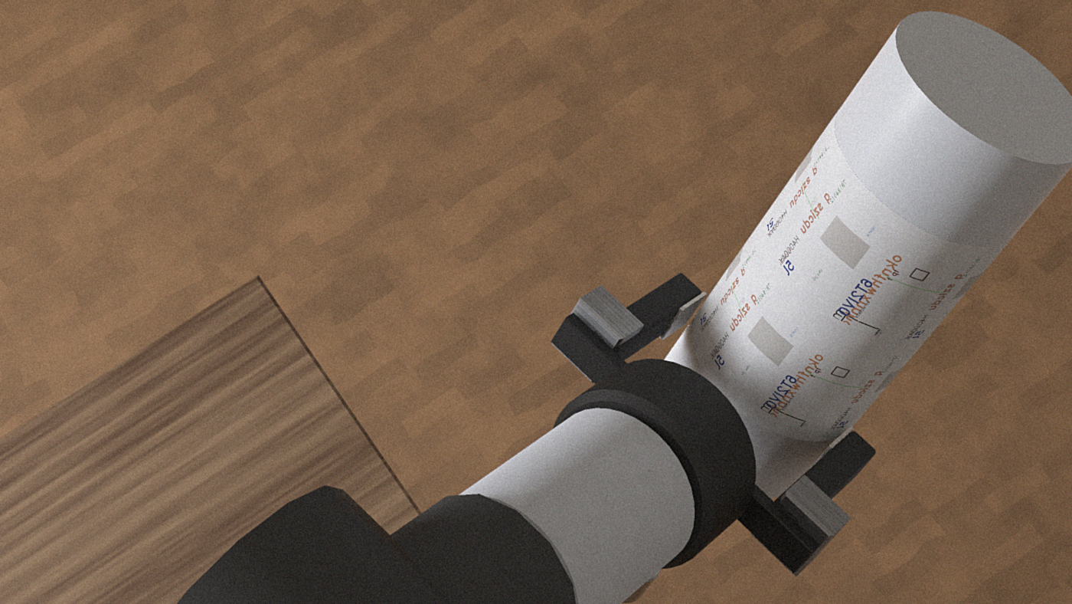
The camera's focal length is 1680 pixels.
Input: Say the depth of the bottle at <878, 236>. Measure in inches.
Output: 22.6 inches.
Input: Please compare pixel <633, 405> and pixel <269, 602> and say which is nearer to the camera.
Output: Pixel <269, 602>.
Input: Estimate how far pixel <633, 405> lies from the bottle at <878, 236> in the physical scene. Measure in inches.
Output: 4.0 inches.
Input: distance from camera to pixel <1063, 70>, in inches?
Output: 79.8 inches.
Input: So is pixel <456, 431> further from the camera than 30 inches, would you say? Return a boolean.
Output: True
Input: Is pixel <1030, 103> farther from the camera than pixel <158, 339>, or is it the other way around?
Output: Pixel <158, 339>.
